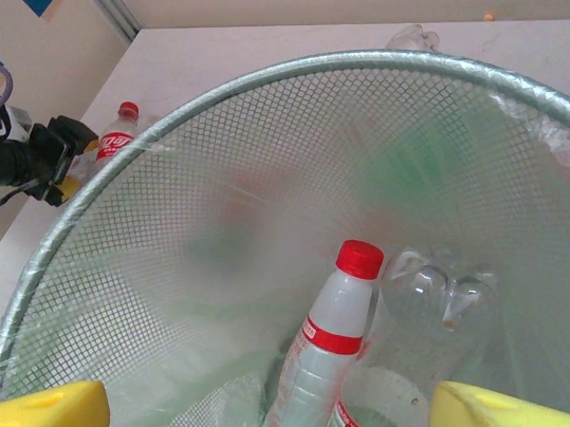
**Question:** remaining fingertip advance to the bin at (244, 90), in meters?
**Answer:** 0.149 meters

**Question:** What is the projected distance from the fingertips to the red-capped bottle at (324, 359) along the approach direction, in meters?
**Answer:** 0.165 meters

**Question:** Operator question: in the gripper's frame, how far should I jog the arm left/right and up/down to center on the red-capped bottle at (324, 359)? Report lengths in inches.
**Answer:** 1.6 inches right, 5.2 inches down

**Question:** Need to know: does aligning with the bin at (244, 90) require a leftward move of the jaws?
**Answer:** yes

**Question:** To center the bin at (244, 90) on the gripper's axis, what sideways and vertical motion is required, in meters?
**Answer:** 0.012 meters left, 0.052 meters up

